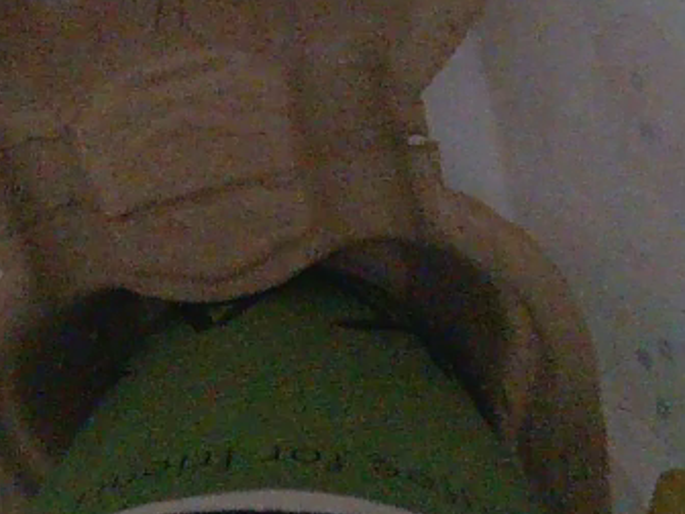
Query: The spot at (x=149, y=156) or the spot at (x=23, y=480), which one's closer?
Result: the spot at (x=149, y=156)
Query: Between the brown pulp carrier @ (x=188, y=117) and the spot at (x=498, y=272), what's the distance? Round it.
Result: 5 centimetres
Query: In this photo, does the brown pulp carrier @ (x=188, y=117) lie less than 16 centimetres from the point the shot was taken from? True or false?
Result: true
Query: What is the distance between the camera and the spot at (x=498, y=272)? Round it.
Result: 12 centimetres
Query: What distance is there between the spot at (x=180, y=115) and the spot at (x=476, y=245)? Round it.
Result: 5 centimetres
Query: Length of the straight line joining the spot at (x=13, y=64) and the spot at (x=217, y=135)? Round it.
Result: 4 centimetres
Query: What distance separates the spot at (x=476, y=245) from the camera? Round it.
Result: 12 centimetres
